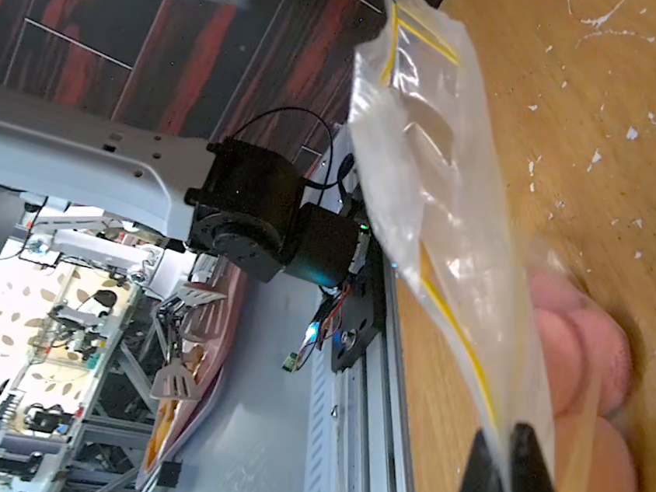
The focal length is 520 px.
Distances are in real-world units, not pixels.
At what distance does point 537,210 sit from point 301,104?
0.564m

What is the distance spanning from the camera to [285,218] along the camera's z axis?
0.467 m

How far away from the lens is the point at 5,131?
428mm

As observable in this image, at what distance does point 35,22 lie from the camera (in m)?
0.752

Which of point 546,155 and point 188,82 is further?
point 188,82

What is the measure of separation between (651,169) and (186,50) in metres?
0.672

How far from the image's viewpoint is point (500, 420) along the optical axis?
93mm

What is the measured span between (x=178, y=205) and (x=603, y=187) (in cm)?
31.2

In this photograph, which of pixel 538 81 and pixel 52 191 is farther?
pixel 52 191

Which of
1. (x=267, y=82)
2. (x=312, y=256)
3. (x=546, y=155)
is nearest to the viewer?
(x=546, y=155)

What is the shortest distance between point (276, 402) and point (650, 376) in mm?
448

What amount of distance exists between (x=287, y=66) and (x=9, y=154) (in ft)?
1.321

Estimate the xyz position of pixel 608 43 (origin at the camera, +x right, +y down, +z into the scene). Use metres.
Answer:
(0.165, -0.112, 0.270)

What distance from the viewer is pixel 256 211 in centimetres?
44.4

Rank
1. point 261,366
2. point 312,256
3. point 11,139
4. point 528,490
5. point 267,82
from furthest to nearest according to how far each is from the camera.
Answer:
point 267,82, point 261,366, point 312,256, point 11,139, point 528,490

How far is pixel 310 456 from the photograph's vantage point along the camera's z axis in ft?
1.533

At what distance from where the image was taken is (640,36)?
0.804ft

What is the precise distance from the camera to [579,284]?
240 mm

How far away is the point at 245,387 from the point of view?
717mm

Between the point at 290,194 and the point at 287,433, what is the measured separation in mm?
206

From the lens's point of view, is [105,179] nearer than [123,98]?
Yes

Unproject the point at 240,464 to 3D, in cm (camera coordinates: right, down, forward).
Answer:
(-7.5, 20.2, 62.6)

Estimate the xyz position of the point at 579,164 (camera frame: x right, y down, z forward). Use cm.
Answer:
(13.8, -4.1, 26.5)
